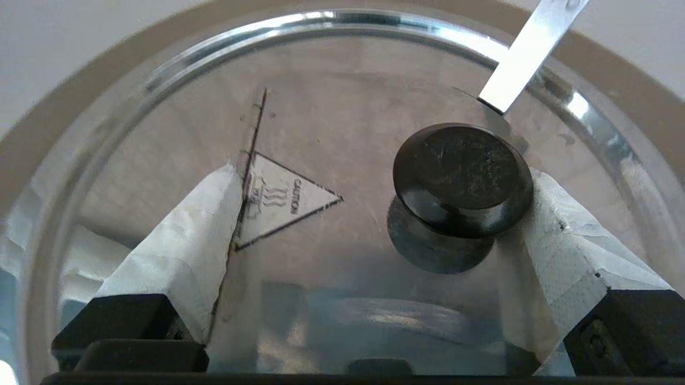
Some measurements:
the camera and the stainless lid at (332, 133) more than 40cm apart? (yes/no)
no
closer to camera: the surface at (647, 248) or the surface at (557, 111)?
the surface at (647, 248)
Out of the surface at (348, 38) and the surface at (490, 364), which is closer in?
the surface at (490, 364)
